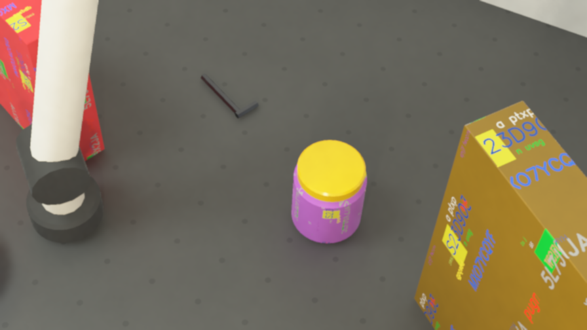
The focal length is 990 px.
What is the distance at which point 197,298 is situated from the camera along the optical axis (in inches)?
40.86

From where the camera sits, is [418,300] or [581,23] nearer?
[418,300]

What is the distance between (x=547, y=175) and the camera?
773mm

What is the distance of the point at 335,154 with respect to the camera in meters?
1.032

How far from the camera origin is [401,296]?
1047 millimetres

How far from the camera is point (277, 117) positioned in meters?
1.178

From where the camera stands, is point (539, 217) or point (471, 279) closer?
point (539, 217)

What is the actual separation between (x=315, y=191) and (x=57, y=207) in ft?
0.893

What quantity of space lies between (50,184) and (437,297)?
15.75 inches

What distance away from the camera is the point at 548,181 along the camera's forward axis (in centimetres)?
76.9

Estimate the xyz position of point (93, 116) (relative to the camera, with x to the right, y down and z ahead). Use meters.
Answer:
(-0.219, -0.053, 1.087)

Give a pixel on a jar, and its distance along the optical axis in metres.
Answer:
(328, 191), 1.005 metres

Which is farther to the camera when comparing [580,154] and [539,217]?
[580,154]

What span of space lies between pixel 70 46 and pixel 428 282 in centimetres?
41.7

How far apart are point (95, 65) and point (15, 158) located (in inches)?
6.31

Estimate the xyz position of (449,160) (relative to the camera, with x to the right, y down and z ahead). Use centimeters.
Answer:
(18.0, -0.5, 115.0)

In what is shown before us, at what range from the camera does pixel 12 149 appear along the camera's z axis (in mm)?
1138

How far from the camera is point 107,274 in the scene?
3.445 feet
